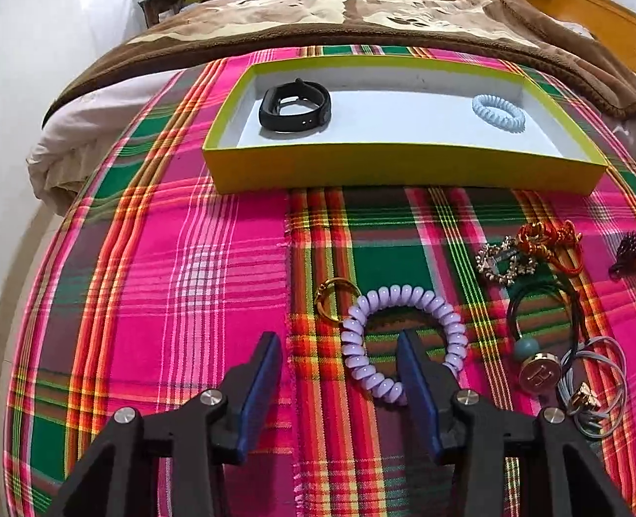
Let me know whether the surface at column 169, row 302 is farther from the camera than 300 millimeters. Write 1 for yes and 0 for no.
0

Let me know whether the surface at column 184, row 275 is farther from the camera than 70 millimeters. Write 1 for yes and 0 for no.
1

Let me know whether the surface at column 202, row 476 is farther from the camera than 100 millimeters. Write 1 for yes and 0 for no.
0

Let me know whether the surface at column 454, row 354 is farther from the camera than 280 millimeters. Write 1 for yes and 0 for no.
0

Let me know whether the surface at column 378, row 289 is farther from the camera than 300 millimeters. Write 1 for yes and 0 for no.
0

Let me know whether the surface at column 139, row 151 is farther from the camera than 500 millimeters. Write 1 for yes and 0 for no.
0

